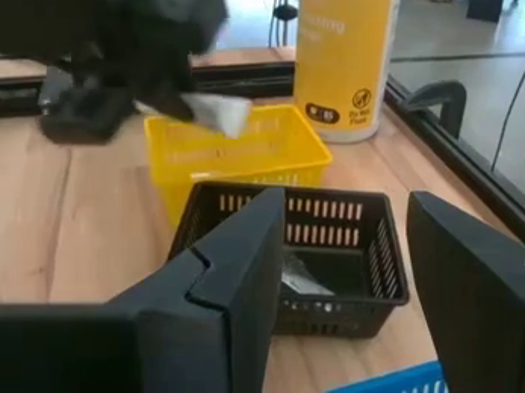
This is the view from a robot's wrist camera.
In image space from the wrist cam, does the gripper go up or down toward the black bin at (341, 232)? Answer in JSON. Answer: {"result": "down"}
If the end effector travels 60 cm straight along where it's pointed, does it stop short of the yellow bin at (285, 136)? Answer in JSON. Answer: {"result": false}
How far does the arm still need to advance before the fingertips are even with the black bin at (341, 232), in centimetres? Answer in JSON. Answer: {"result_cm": 25.2}
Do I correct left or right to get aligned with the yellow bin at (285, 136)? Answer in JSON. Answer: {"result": "left"}
